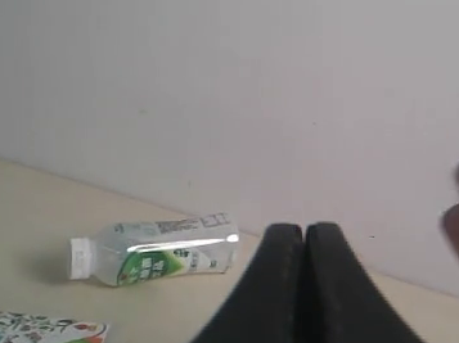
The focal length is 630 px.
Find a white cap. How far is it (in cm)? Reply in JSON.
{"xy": [80, 262], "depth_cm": 63.1}
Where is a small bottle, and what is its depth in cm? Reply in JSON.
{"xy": [129, 253], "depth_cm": 63.6}
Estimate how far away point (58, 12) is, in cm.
82.4
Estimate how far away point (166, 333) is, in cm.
59.7
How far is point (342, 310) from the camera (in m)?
0.085
